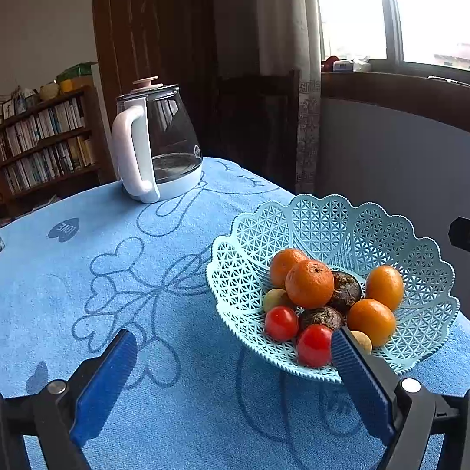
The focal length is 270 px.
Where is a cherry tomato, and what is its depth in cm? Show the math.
Pixel: (280, 320)
Opposite edges: (264, 323), (297, 323)
Size in the image = 297 − 264 = 33 px
Real size ≈ 2.5 cm
Depth = focal length × real size ÷ size in the image = 270 × 2.5 ÷ 33 = 20.5 cm
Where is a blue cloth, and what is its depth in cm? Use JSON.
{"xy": [213, 440], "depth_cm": 14.7}
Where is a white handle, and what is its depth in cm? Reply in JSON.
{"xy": [128, 169], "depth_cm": 33.6}
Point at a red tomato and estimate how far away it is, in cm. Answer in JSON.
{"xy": [314, 342], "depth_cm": 16.4}
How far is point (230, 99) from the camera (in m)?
1.239
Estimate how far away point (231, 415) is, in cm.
16.1
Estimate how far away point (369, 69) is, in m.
0.695
